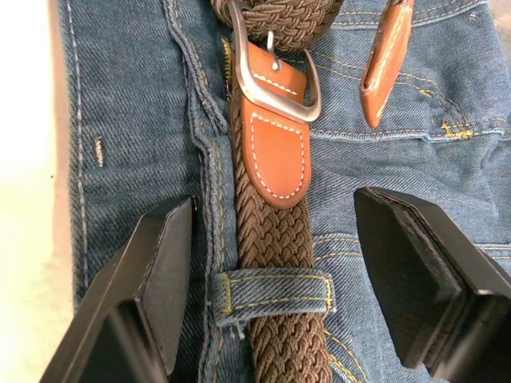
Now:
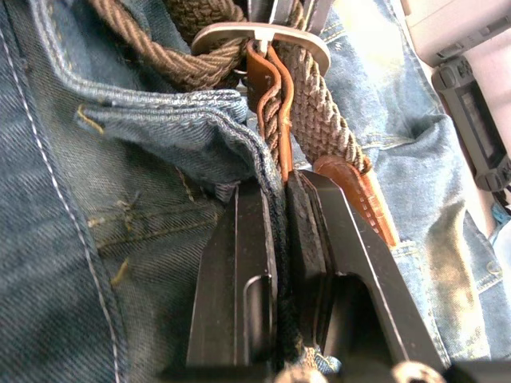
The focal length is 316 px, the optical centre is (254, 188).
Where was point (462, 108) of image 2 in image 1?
out of view
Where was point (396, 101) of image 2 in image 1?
out of view
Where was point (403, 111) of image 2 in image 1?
out of view
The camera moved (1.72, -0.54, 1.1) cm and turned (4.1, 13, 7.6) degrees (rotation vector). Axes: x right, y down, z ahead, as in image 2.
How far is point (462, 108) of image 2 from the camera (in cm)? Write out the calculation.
Match in image 1: out of view, so can't triangulate
Depth ≈ 39.9 cm
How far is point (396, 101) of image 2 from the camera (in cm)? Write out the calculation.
Match in image 1: out of view, so can't triangulate
Depth ≈ 30.5 cm
